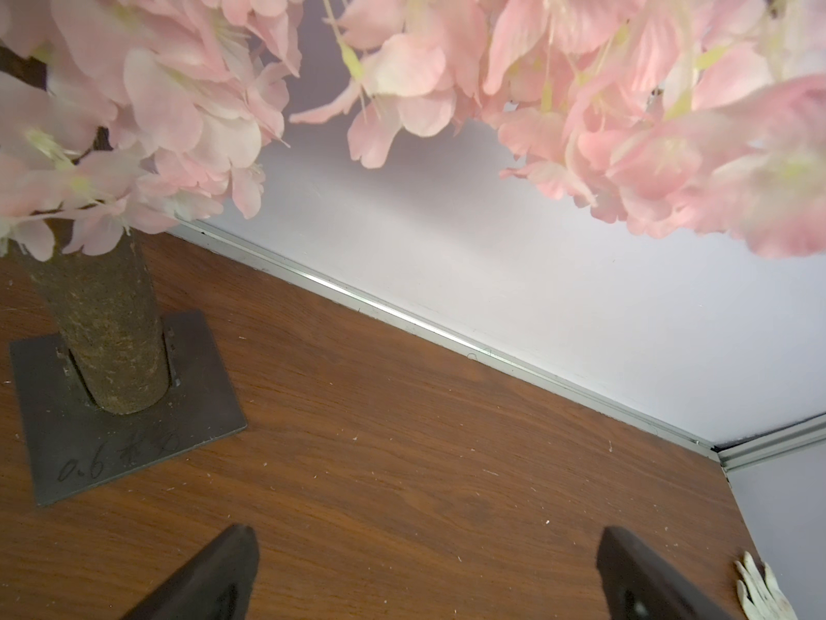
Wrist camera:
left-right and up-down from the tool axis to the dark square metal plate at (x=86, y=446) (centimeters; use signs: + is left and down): (27.1, 11.6)
